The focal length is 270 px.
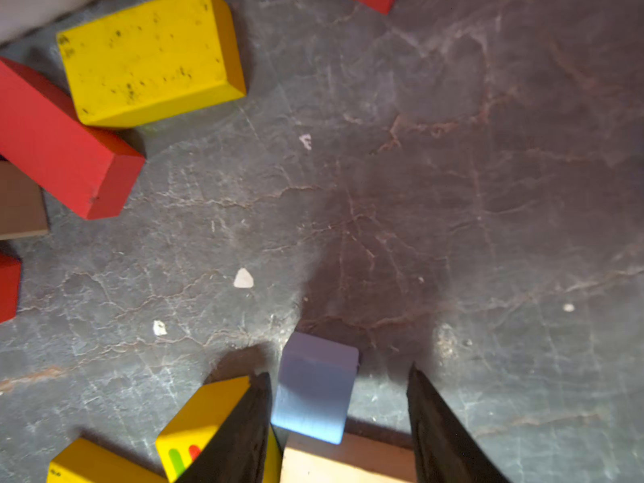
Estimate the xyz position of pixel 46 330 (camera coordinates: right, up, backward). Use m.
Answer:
(-0.135, -0.041, -0.142)

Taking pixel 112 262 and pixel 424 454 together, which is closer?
pixel 424 454

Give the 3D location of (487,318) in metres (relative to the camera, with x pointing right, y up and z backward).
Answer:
(0.064, -0.027, -0.100)

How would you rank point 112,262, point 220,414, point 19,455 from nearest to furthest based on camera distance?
point 220,414
point 112,262
point 19,455

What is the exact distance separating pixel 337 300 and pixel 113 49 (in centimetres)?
11.5

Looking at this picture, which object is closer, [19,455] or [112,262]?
[112,262]

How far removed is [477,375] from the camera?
10.5 centimetres

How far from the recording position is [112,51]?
0.096 meters

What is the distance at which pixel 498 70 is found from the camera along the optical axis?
8.7 cm

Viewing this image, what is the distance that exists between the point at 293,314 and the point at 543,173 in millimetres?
105

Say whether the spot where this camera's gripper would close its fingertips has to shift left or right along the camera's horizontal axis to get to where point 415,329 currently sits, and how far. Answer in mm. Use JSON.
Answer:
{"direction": "right", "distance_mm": 31}

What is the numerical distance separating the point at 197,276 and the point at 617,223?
16.0 cm

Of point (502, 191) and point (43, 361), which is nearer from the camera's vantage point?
point (502, 191)

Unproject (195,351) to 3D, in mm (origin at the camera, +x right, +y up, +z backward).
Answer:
(-57, -47, -128)

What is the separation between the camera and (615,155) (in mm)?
84

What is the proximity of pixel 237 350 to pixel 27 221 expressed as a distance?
10.4cm

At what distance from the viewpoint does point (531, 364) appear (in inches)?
3.94

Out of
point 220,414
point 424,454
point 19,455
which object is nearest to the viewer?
point 424,454

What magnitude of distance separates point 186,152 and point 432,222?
101 millimetres

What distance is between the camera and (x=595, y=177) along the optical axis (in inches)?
3.40

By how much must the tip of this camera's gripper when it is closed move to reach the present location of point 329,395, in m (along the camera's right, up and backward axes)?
(-0.003, -0.004, -0.005)

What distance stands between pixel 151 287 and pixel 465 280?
0.133 m

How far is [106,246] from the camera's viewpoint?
12.8 centimetres

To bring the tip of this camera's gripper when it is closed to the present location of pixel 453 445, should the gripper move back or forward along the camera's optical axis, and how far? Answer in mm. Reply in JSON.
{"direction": "back", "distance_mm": 32}

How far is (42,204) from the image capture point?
0.129 m

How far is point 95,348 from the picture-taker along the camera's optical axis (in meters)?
0.138

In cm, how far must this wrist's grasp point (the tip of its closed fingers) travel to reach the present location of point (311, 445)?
3.3
